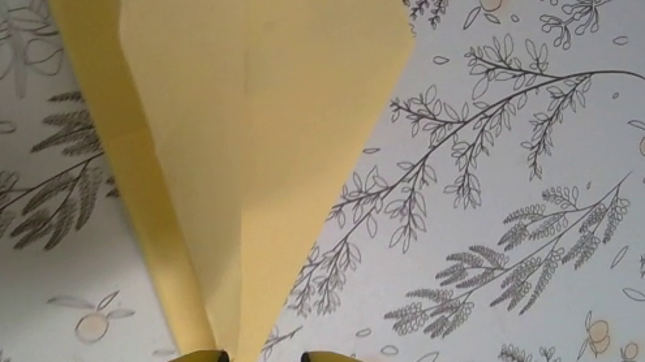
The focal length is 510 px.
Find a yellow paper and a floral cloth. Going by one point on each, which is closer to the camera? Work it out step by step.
Yellow paper: pixel (267, 38), depth ≈ 14.5 cm
Floral cloth: pixel (487, 262), depth ≈ 17.5 cm
Compare the depths: 14.5 < 17.5
Closer to the camera: yellow paper
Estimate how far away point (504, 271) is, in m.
0.178
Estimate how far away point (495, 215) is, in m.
0.174
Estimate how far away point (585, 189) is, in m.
0.185
